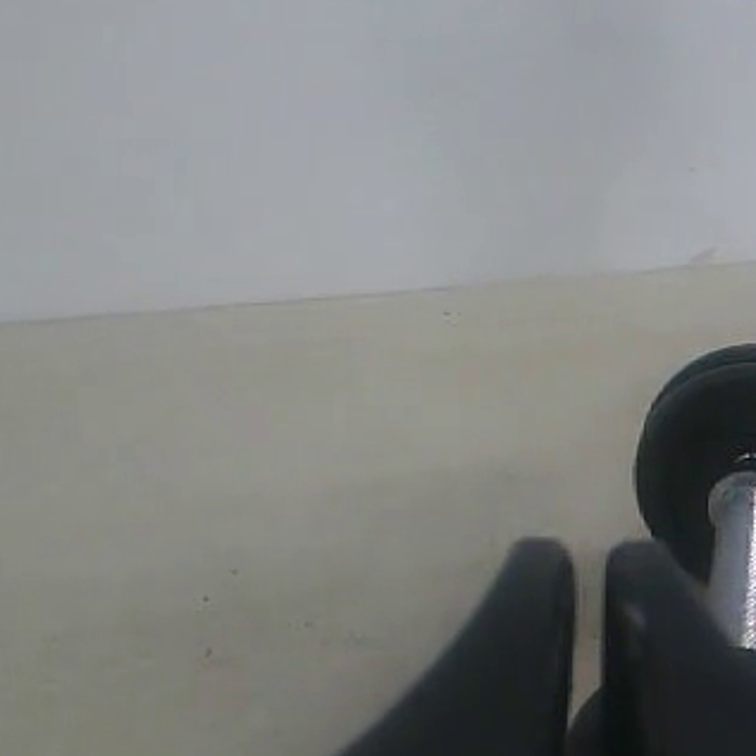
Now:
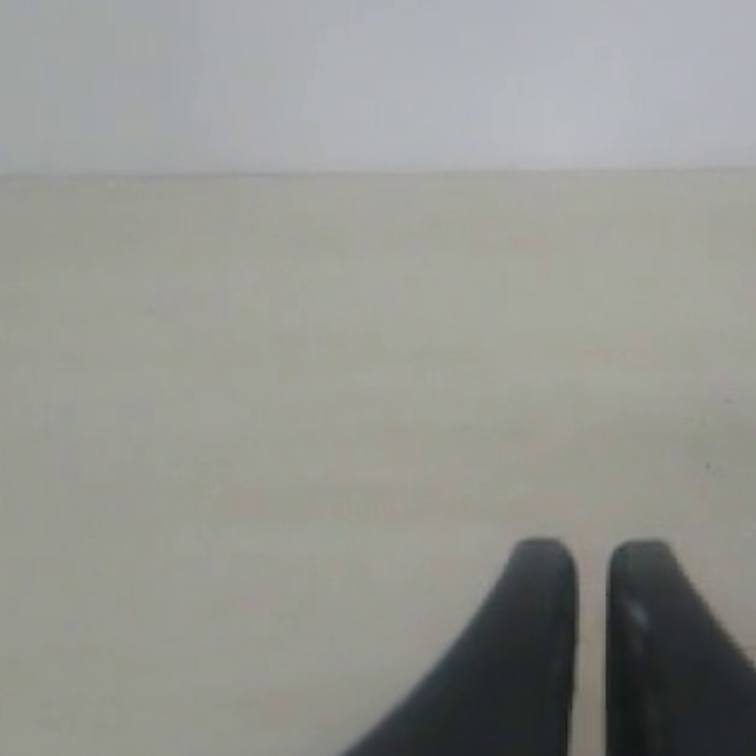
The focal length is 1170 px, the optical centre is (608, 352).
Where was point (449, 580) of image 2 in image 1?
out of view
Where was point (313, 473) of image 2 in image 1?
out of view
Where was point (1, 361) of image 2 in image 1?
out of view
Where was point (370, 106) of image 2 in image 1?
out of view
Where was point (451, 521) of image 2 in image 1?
out of view
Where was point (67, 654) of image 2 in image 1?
out of view
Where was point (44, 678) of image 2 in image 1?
out of view
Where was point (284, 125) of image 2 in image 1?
out of view
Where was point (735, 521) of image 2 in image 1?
[250, 706]
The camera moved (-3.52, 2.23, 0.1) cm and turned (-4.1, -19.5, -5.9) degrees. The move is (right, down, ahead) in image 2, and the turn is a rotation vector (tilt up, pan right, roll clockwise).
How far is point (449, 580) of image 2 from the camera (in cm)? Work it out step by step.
Same point in image 1: out of view, so can't triangulate
Depth ≈ 39.4 cm
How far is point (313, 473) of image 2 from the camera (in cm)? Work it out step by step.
Same point in image 1: out of view, so can't triangulate
Depth ≈ 44.6 cm
